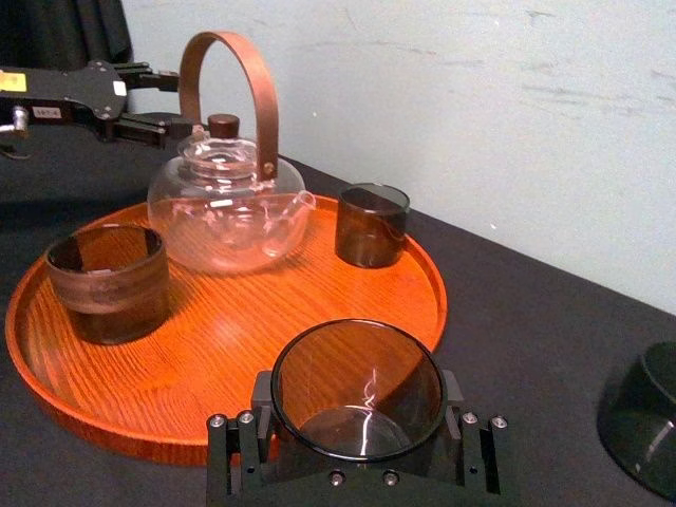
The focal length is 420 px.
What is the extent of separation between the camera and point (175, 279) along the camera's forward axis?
352 mm

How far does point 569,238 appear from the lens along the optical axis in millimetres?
427

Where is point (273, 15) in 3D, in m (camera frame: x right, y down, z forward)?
(-0.099, -0.359, 0.605)

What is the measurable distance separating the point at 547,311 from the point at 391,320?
0.481ft

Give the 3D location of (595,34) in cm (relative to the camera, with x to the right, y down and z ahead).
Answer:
(22.2, -19.7, 35.9)

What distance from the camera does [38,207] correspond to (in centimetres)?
45.4

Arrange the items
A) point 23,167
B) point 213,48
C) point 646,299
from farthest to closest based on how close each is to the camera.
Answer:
point 213,48, point 23,167, point 646,299

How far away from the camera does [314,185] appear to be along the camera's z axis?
0.579 metres

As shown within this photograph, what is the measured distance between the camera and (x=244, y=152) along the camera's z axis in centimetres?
34.5

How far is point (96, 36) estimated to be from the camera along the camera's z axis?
0.888m

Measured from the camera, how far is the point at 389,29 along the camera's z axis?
488 millimetres

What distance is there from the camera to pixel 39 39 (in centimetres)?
87.7

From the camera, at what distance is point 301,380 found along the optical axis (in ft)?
0.610

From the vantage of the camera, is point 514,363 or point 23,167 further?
point 23,167

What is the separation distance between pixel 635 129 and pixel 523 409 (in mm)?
271

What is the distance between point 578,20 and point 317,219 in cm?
30.8

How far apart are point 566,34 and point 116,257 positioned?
0.428m

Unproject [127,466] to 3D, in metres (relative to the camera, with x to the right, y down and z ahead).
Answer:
(-0.110, 0.107, 0.213)

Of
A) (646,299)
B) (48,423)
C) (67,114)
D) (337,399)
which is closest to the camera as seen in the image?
(337,399)

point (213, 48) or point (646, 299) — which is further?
point (213, 48)

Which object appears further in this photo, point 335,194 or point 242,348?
point 335,194

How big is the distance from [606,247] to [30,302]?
1.659 feet

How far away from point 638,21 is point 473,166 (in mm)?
185
